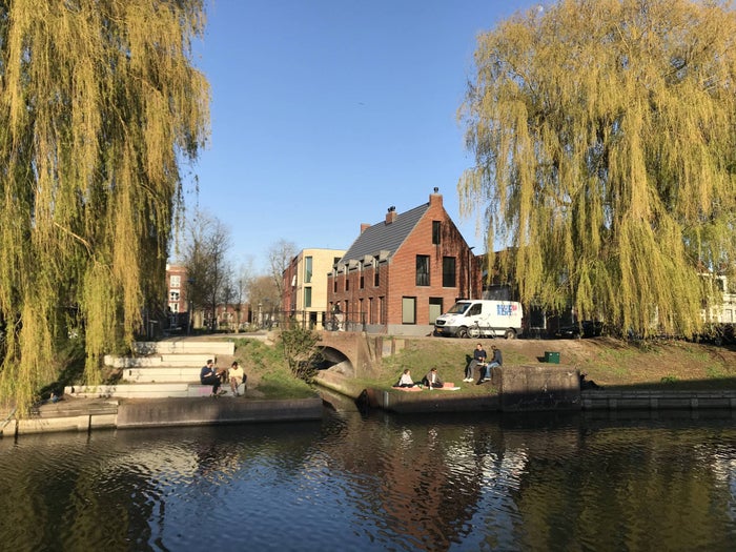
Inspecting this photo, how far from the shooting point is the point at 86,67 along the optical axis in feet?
43.3

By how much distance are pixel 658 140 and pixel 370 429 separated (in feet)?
57.0

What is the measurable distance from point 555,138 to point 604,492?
1837cm

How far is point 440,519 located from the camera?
31.0 ft

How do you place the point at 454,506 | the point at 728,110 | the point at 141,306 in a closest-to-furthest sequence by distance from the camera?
the point at 454,506 → the point at 141,306 → the point at 728,110

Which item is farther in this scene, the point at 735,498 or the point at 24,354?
the point at 24,354

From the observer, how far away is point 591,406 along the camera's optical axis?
21609mm

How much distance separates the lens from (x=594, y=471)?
1251 centimetres

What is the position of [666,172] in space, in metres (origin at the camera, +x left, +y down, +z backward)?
(-13.28, -4.59, -23.48)

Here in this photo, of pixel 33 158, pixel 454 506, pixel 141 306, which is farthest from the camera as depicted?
pixel 141 306

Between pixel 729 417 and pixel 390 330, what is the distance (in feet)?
64.2

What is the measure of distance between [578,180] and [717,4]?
30.9 feet

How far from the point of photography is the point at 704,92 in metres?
22.5

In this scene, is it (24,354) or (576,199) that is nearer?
(24,354)

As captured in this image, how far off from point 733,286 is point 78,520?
2645 cm

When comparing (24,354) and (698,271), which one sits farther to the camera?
(698,271)

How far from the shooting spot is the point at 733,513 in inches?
385

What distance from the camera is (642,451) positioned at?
48.0ft

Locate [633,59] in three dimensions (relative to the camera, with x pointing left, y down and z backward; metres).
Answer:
(-11.72, -9.56, -23.27)

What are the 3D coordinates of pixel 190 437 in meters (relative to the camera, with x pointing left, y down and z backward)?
(5.13, 4.69, -15.27)

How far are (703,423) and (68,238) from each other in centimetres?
2150

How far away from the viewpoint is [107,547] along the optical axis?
813cm

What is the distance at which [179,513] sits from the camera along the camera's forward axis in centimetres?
952
